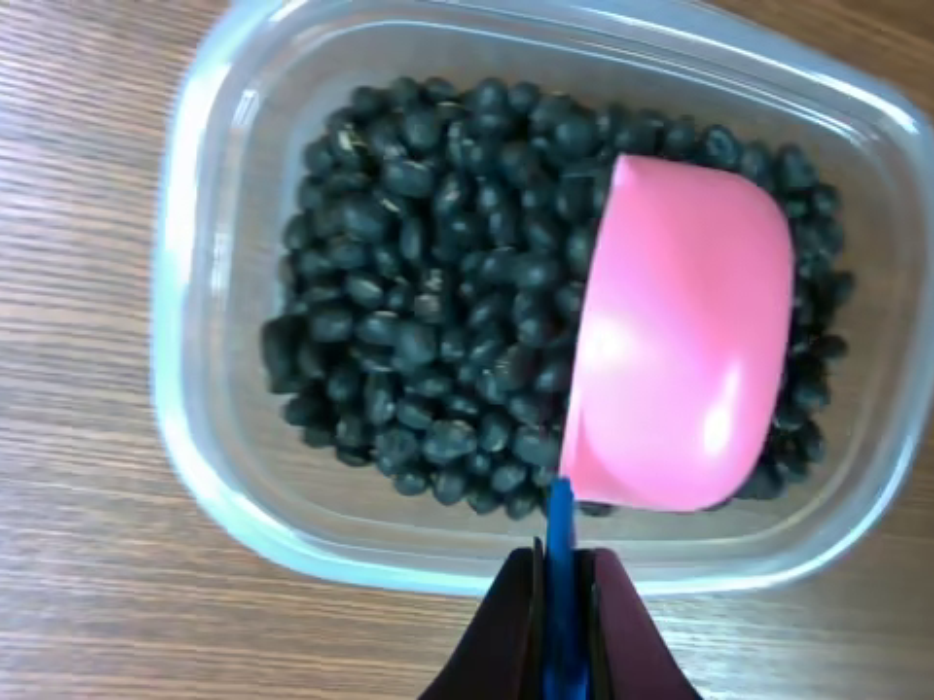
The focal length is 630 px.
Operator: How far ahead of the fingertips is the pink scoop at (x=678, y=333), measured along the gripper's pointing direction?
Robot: 3.0 cm
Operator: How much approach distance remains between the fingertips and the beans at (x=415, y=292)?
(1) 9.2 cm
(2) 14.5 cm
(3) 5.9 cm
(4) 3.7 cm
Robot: 3
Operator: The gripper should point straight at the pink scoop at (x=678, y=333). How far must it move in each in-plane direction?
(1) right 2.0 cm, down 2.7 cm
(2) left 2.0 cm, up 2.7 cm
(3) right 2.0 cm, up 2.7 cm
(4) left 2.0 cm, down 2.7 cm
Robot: 3
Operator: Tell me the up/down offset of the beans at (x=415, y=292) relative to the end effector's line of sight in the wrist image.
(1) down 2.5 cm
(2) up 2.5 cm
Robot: 2
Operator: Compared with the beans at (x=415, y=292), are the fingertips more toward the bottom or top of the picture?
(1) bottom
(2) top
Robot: 1
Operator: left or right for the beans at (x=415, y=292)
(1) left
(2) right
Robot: 1
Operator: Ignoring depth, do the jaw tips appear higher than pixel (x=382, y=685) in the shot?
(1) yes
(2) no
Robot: 1
